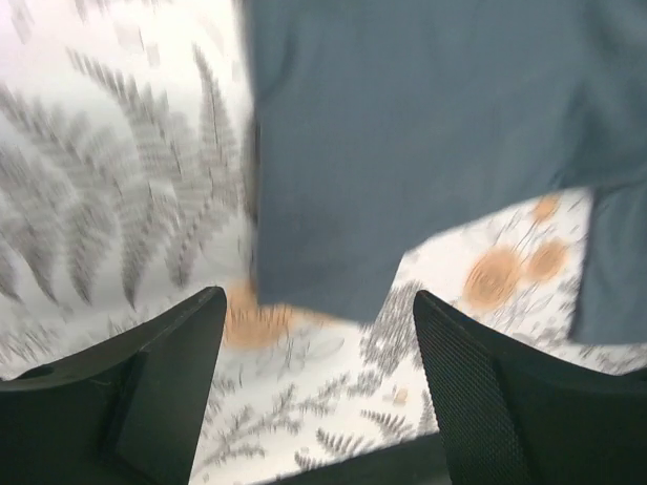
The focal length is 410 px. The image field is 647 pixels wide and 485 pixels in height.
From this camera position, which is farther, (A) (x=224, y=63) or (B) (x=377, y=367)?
(B) (x=377, y=367)

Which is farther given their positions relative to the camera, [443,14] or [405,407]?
[405,407]

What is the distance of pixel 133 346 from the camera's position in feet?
0.295

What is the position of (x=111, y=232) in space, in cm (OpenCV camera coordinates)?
(-8.8, -0.4, 16.9)

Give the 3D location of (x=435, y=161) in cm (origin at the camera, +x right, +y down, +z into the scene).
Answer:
(5.7, -4.1, 21.0)

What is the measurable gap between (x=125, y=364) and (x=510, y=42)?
216mm

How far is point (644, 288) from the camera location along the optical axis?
30.5 centimetres

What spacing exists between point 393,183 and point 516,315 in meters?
0.135

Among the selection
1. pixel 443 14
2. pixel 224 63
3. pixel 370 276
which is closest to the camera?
pixel 224 63

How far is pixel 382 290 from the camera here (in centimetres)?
22.5

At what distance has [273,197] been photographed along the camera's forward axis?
0.187 metres

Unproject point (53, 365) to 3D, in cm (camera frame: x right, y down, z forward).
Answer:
(-5.3, 2.4, 7.9)

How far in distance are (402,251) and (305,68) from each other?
0.341 feet

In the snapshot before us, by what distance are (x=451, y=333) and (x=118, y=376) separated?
75mm

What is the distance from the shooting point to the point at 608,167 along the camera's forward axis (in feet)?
0.819

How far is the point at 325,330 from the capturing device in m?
0.221

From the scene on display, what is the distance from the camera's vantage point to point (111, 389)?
0.070 m

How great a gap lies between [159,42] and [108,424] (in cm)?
13.8

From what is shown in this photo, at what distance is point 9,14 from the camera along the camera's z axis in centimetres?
13.6

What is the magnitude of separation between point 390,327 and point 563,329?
14.3 centimetres

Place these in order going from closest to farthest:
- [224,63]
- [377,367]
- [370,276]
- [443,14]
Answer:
1. [224,63]
2. [443,14]
3. [370,276]
4. [377,367]

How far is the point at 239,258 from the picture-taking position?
192mm

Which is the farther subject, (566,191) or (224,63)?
(566,191)
